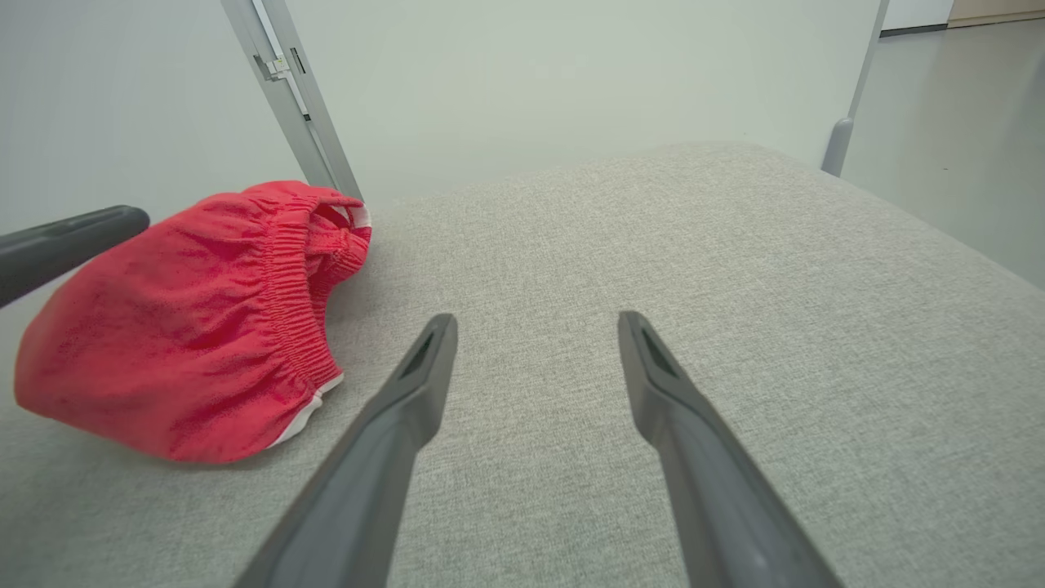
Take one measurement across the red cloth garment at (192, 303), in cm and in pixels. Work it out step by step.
Physical size ~ 12.2 cm
Opposite edges: (162, 456), (214, 195)
Size in the image = sqrt((214 - 162)**2 + (456 - 195)**2) = 266 px
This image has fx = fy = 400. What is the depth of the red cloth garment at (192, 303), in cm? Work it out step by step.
Distance from the camera = focal length * physical size / size in the image = 400 * 12.2 / 266 = 18.3 cm
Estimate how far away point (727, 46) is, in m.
0.669
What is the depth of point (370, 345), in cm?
23.6
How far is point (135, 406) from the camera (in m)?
0.168
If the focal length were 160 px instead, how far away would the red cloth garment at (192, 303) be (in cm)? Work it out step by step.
Distance from the camera = focal length * physical size / size in the image = 160 * 12.2 / 266 = 7.3 cm
